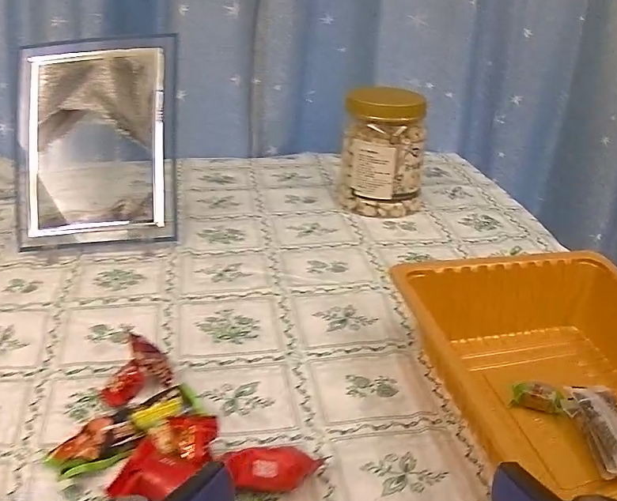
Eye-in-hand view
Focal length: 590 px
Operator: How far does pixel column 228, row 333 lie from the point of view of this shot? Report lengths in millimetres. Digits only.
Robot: 477
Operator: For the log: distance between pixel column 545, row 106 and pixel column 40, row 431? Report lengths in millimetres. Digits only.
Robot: 968
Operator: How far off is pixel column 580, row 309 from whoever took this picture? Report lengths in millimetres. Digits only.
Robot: 493
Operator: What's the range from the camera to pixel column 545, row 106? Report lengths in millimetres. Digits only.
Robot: 1004
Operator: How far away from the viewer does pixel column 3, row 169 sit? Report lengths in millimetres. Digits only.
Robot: 792
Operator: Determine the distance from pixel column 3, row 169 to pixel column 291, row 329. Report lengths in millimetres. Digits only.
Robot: 570
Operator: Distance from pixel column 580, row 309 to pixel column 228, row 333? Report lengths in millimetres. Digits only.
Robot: 311
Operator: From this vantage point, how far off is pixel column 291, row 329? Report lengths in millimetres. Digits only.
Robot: 484
